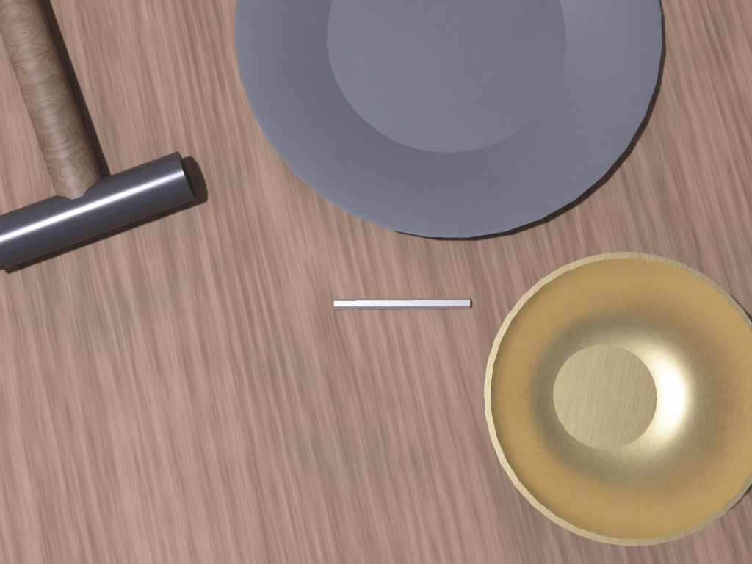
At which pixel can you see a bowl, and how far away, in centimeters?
(624, 399), 50.4 centimeters

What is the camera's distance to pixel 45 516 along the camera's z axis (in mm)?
498

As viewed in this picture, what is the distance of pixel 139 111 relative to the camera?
1.720 ft

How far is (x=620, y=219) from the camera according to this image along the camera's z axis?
520 millimetres

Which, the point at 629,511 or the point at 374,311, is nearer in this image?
the point at 629,511

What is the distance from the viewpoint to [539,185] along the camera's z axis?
0.507 meters

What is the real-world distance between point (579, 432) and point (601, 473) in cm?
2.3

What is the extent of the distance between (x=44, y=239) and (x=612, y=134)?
0.299m

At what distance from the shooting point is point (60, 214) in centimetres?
49.0

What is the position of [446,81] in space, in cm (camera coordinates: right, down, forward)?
(3.8, -10.9, 52.4)

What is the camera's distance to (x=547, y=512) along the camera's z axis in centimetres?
45.0

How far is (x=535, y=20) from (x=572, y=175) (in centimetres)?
9.1

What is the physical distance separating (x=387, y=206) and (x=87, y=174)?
0.510 ft

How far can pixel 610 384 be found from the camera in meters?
0.505

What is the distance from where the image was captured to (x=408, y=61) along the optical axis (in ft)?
1.722

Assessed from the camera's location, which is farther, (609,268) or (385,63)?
(385,63)

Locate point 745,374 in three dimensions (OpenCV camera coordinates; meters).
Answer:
(0.181, 0.046, 0.474)
